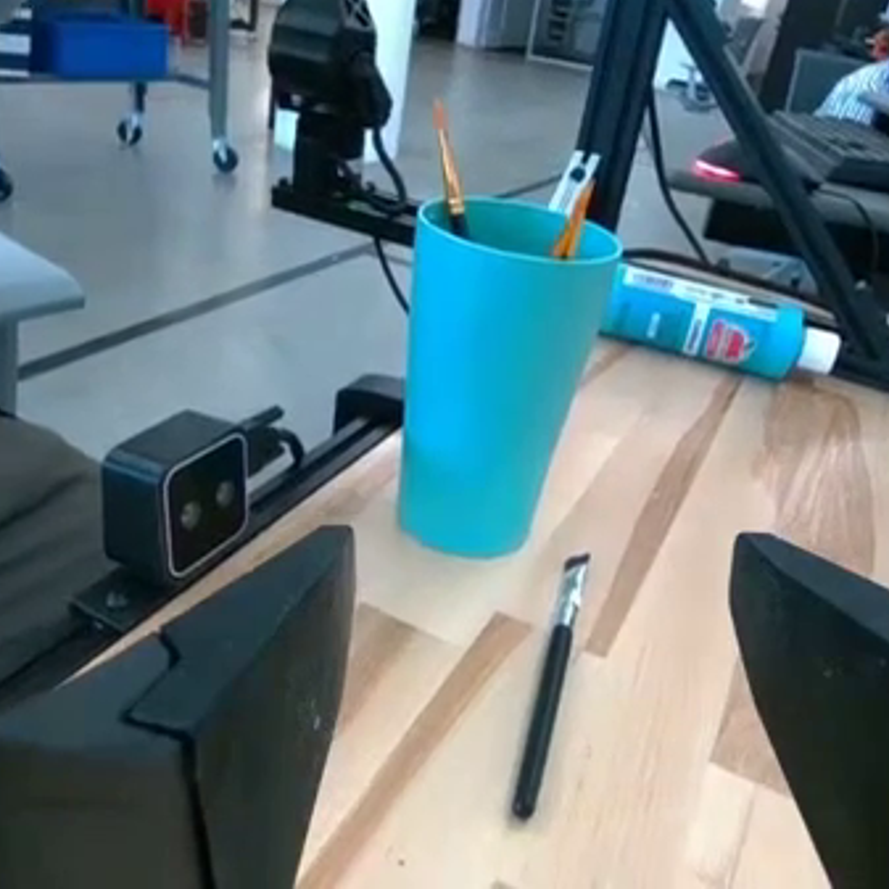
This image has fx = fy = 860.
**what correction lines the end effector up with the brush seen at (547, 689)? horizontal and vertical**
right: 0.7 in, down: 5.0 in

**Is the gripper going to be short of the brush seen at (547, 689) even after moving 12 in in the direction it points?**
nope

**Could you estimate how far the teal cup seen at (491, 375) is from the fingertips of the gripper?**
about 8.0 in

